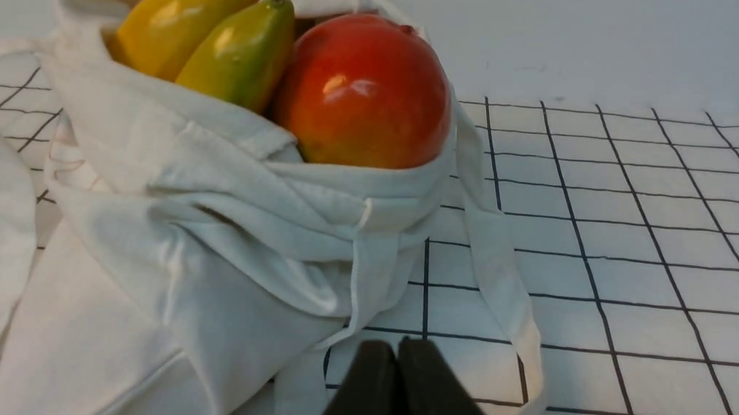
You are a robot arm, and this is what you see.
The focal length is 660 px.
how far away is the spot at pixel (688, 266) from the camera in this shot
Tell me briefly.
Close to 38.6 cm.

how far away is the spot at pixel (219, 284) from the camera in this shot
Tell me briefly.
Close to 22.6 cm.

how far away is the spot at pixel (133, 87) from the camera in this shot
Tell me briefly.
Close to 21.0 cm.

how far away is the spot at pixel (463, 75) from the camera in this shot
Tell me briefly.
Close to 54.9 cm.

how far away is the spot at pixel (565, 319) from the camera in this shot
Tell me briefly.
Close to 34.4 cm.

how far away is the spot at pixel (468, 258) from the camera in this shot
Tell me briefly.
Close to 38.0 cm.

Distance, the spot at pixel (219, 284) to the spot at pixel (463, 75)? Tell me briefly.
Roughly 37.4 cm in a straight line.

